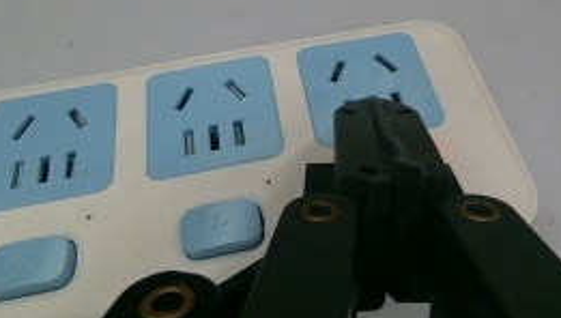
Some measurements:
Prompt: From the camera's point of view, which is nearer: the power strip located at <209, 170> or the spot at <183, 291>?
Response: the spot at <183, 291>

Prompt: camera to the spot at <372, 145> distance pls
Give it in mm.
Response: 88 mm

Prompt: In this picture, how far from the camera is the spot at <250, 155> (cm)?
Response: 11.8 cm

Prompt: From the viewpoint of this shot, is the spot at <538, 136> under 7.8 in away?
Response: yes

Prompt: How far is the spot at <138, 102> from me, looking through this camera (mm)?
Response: 131 mm

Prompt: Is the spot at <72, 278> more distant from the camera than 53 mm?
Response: yes

